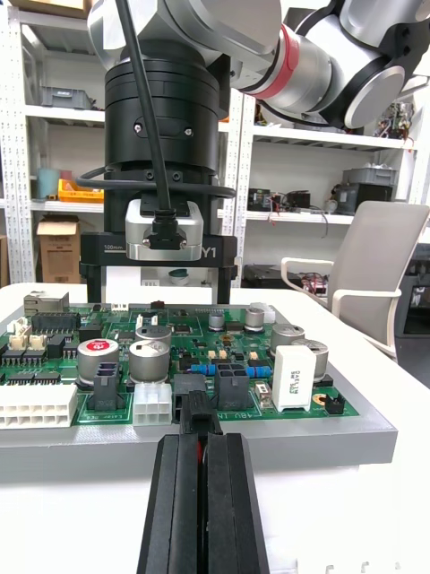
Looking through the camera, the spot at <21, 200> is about 220 cm away.
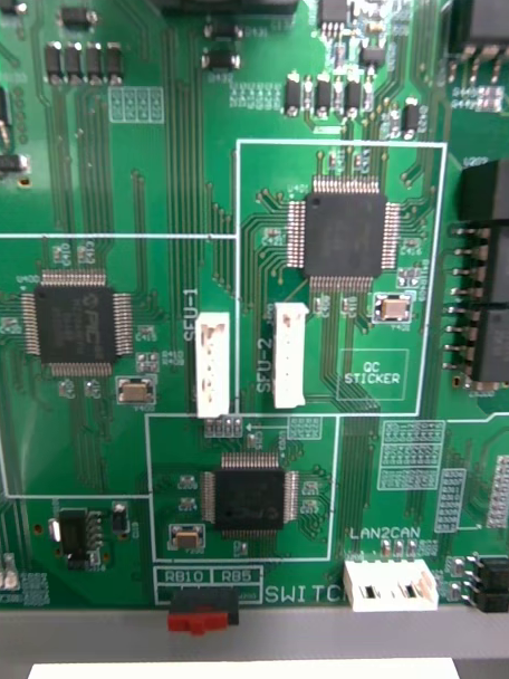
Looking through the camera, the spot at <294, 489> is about 6 cm away.
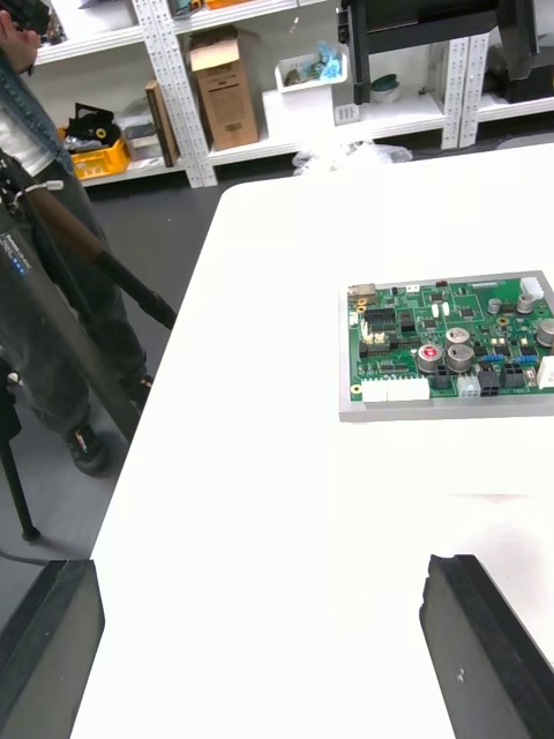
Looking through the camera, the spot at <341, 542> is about 31 cm away.
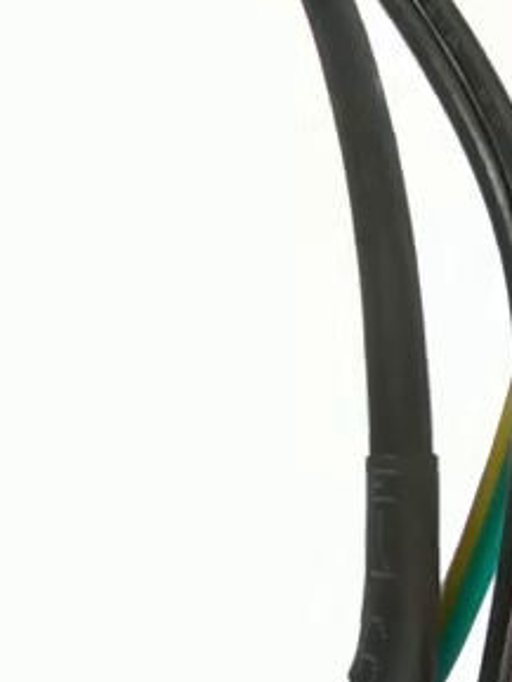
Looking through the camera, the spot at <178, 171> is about 26 cm away.
